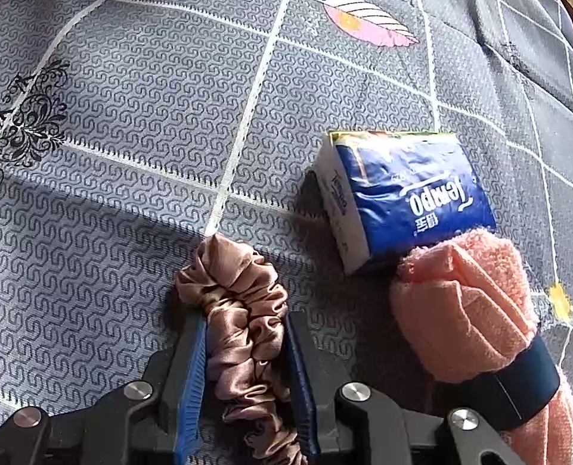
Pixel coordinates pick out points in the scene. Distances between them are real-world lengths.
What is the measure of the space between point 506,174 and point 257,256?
16.9 centimetres

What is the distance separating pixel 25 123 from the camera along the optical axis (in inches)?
4.83

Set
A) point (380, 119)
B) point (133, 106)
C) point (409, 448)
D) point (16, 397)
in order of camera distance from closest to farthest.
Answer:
point (409, 448)
point (16, 397)
point (133, 106)
point (380, 119)

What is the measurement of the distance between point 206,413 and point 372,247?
78mm

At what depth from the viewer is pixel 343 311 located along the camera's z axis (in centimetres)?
13.4

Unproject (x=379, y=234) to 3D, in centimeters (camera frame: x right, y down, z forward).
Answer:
(3.2, 0.1, 12.2)

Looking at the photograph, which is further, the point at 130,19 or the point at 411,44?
the point at 411,44

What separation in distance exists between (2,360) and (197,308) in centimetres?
7.2

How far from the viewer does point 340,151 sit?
0.435 ft

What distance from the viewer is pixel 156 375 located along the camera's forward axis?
82mm

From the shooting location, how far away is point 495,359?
4.06 inches

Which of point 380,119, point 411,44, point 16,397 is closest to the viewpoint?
point 16,397

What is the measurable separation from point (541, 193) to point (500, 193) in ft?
0.167

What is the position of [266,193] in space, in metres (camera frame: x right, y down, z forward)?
(-0.008, -0.015, 0.145)

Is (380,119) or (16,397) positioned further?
(380,119)

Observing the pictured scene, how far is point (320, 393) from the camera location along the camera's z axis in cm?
7.9

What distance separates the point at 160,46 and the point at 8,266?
0.126 metres

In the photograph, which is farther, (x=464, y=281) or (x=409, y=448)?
(x=464, y=281)

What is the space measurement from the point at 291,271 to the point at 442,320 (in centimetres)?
5.7

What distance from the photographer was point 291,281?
13.2 centimetres

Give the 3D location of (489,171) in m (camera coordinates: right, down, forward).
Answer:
(0.121, -0.034, 0.190)

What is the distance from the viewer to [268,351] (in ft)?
0.353

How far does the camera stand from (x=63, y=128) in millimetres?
128
